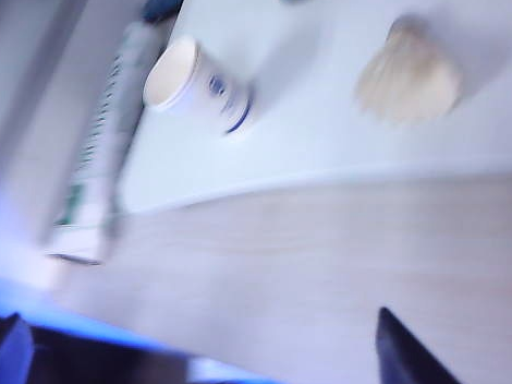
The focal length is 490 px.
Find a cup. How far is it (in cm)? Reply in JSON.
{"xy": [196, 88], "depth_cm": 42.8}
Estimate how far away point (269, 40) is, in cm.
52.8
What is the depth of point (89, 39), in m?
0.879
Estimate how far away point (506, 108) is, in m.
0.303
